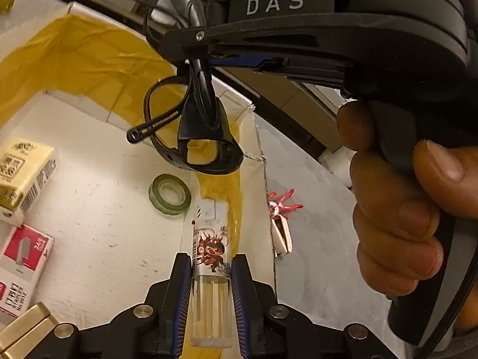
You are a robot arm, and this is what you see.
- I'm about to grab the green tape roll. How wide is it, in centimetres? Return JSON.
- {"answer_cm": 4.9}
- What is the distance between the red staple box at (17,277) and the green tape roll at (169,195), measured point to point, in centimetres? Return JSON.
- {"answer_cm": 18.1}
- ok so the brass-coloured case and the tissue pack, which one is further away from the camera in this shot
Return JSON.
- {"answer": "tissue pack"}
